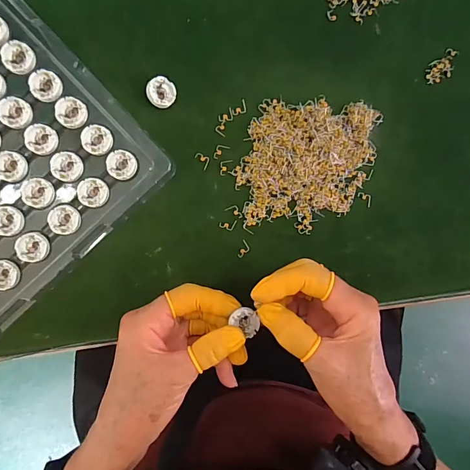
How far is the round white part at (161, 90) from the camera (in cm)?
29.5
